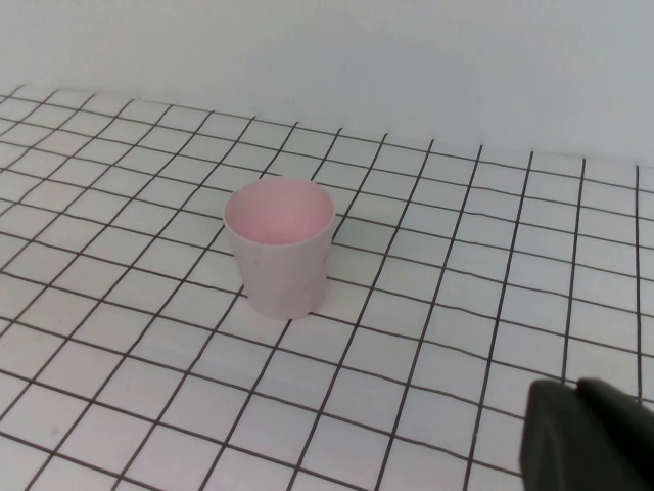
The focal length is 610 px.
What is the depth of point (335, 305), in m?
0.461
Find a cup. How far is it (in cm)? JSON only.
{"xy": [280, 217], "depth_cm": 45.7}
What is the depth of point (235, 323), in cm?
44.9
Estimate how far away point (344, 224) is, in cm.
52.9
